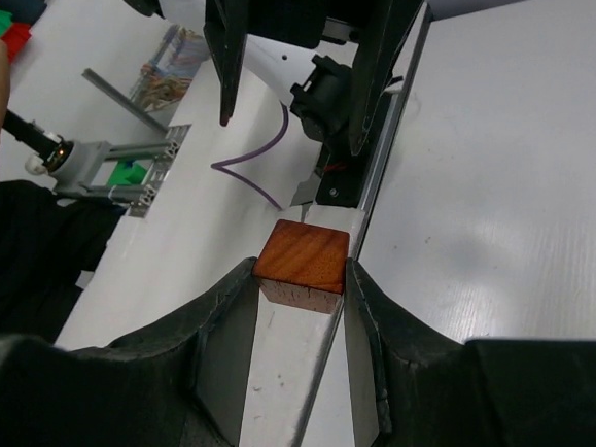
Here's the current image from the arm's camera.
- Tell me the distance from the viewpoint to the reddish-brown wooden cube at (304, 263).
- It's roughly 13.6 centimeters from the lens.
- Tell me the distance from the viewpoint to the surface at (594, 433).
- It's roughly 2.8 centimeters from the lens.
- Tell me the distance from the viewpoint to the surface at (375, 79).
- It's roughly 16.4 centimeters from the lens.
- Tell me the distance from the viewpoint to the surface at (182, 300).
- It's roughly 67.5 centimeters from the lens.
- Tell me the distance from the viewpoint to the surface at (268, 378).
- It's roughly 50.7 centimeters from the lens.
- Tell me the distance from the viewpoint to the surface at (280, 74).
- It's roughly 48.4 centimeters from the lens.
